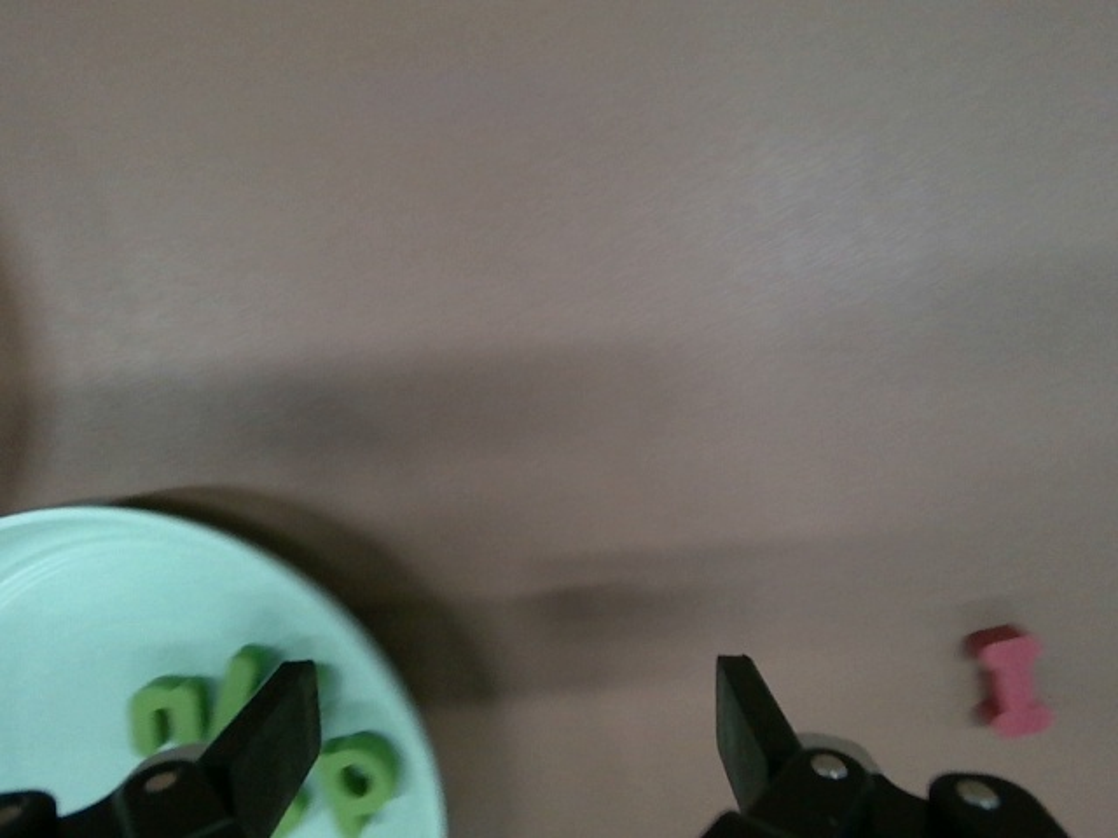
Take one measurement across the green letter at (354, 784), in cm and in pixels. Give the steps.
Real size ≈ 2.5 cm
Endpoints: (327, 794), (398, 769)
Size in the image = √((398 − 327)² + (794 − 769)²) = 75 px
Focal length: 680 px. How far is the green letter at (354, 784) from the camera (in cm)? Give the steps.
Depth = focal length × real size / size in the image = 680 × 2.5 / 75 = 22.7 cm
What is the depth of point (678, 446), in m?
0.207
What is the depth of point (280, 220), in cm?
20.4
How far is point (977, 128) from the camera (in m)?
0.190
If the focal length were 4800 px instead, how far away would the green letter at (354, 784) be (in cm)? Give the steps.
Depth = focal length × real size / size in the image = 4800 × 2.5 / 75 = 160.0 cm
